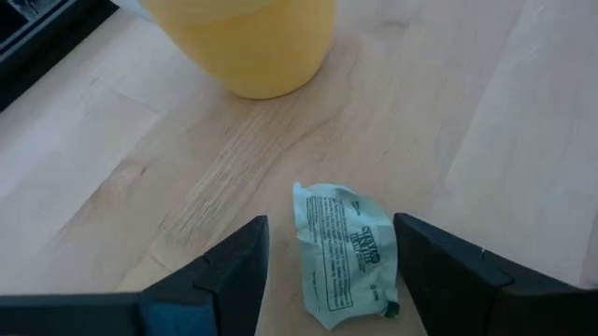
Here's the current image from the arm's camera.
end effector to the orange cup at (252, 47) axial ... 3 cm
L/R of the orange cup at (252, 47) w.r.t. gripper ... left
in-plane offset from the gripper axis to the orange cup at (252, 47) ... left: 3 cm, up: 6 cm
